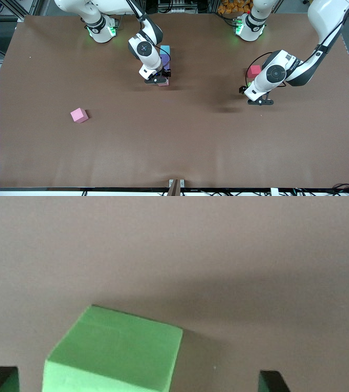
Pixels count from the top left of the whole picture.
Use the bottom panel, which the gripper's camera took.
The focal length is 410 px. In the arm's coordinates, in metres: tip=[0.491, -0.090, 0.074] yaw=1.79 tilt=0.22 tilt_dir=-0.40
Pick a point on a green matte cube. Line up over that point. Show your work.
Green matte cube: pixel (109, 390)
Spot straight below the gripper: (164, 306)
Error right in the image ≈ -0.019 m
Error up in the image ≈ -0.017 m
Image right, in the arm's axes = (cos(yaw), sin(yaw)) = (cos(1.79), sin(1.79)) = (-0.217, 0.976)
Image up, in the arm's axes = (-sin(yaw), cos(yaw)) = (-0.976, -0.217)
Move = error right · image right + error up · image up = -0.019 · (-0.217, 0.976) + (-0.017) · (-0.976, -0.217) = (0.021, -0.015) m
Goal = tip + move = (0.491, -0.090) + (0.021, -0.015) = (0.512, -0.105) m
Length of the move = √(0.021² + (-0.015)²) = 0.026 m
Lined up before moving (within 0.02 m)? 0.026 ≥ 0.02, so no
